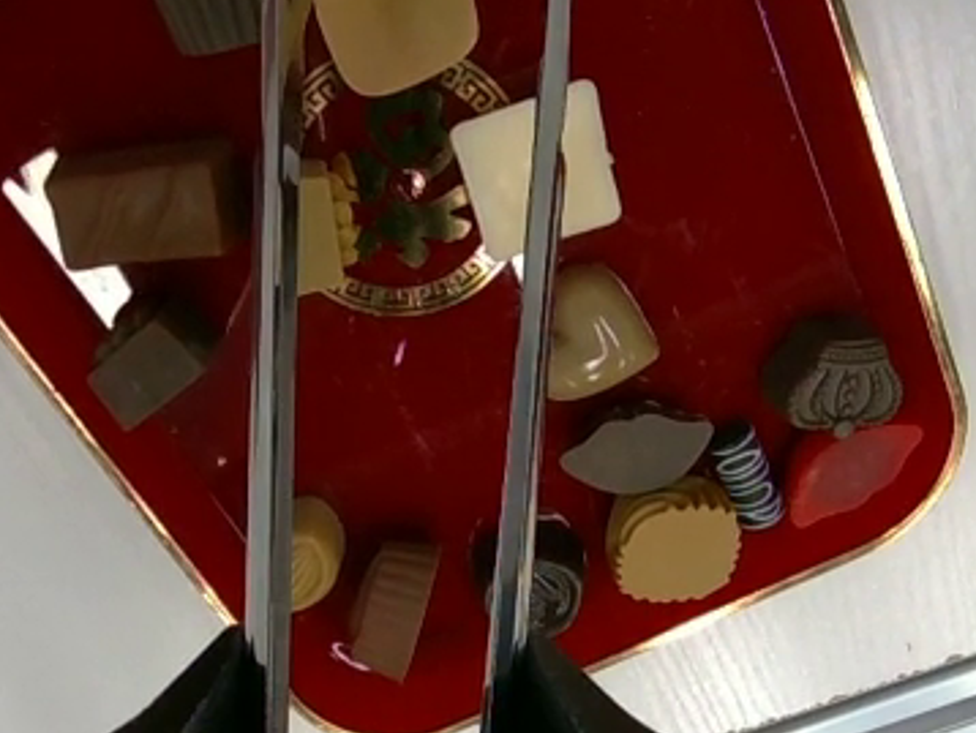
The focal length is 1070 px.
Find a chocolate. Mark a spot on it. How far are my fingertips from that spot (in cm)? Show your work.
Where the fingertips would meet: pixel (382, 660), depth ≈ 14.9 cm
Chocolate: pixel (151, 203), depth ≈ 20.3 cm
Forward = object depth - fingertip depth = 20.3 - 14.9 = 5.4 cm
Right of the fingertips ≈ -4.5 cm
Down from the fingertips ≈ -8.0 cm
Total distance = √(forward² + right² + down²) = √(5.4² + (-4.5)² + (-8.0)²) = 10.6 cm
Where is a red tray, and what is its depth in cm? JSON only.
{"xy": [764, 222], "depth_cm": 22.3}
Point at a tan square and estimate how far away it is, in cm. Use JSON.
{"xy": [393, 4], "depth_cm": 19.1}
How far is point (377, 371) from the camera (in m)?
0.239
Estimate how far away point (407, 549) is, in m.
0.247
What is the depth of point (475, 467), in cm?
25.1
